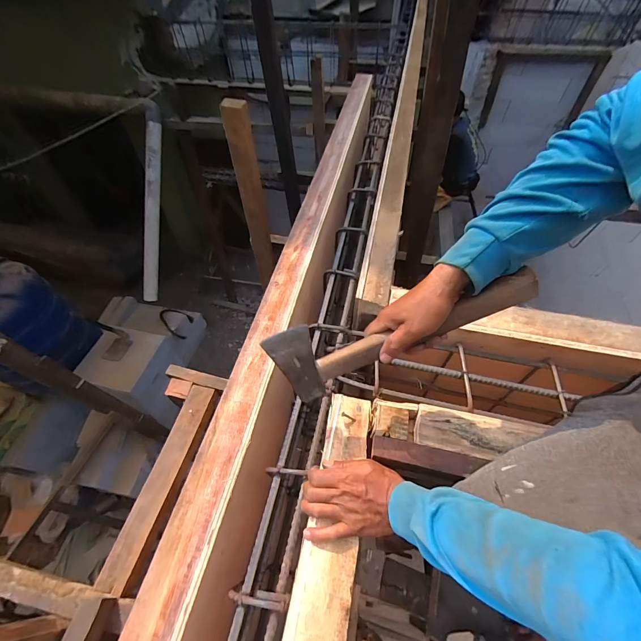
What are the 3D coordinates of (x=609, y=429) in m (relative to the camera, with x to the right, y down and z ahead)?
(0.337, 0.127, 0.381)

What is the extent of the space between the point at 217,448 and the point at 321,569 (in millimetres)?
210

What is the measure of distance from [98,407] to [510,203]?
272.3cm

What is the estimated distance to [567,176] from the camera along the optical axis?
0.326 m

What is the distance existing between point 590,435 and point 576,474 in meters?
0.056

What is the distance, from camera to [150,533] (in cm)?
78.8

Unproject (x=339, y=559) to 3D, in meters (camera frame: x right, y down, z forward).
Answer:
(0.023, 0.295, 0.401)

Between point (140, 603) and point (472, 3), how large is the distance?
3.877ft

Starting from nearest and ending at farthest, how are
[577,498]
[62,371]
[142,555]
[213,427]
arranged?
[577,498] < [213,427] < [142,555] < [62,371]

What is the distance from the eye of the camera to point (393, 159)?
1.000 metres

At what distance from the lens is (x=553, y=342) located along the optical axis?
588 millimetres

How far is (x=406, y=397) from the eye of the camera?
0.573 meters

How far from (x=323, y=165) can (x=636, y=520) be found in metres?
0.936

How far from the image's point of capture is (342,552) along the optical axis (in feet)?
1.332

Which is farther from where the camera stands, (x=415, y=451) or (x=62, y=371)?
(x=62, y=371)

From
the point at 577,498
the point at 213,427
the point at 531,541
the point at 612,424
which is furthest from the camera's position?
the point at 213,427

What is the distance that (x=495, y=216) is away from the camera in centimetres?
35.6

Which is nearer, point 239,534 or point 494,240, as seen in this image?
point 494,240

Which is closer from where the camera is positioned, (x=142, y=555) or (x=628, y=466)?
(x=628, y=466)

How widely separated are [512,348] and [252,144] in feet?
3.089

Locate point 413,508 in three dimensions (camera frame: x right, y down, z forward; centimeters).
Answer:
(10.5, 21.3, 36.8)

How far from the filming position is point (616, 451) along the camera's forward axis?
1.188 feet

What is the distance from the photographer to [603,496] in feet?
1.126
